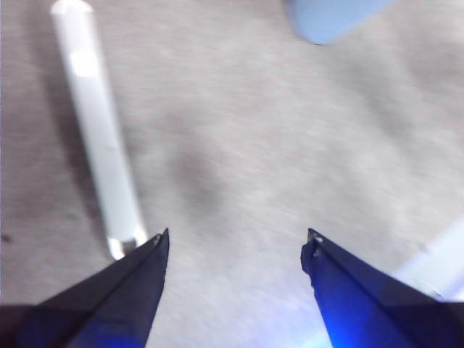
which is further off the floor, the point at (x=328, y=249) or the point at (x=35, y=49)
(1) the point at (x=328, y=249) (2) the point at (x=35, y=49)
(1)
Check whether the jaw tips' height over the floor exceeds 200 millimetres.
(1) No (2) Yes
(1)
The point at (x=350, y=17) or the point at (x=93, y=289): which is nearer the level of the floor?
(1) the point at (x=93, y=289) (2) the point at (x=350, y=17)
(2)
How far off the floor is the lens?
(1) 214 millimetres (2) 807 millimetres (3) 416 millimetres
(1)
